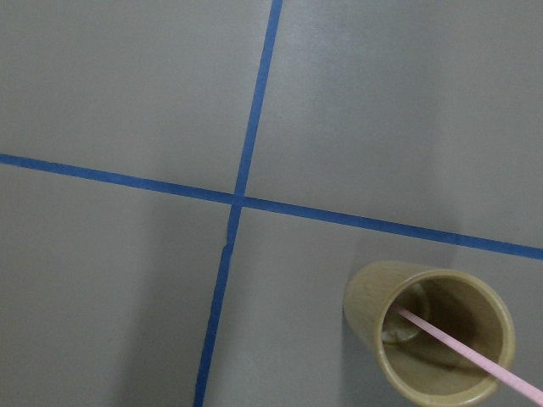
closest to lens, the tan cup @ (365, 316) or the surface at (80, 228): tan cup @ (365, 316)
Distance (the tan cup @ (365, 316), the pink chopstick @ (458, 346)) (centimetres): 6
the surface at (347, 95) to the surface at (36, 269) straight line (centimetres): 34
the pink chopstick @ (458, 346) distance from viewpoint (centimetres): 23
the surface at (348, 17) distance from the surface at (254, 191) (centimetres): 19
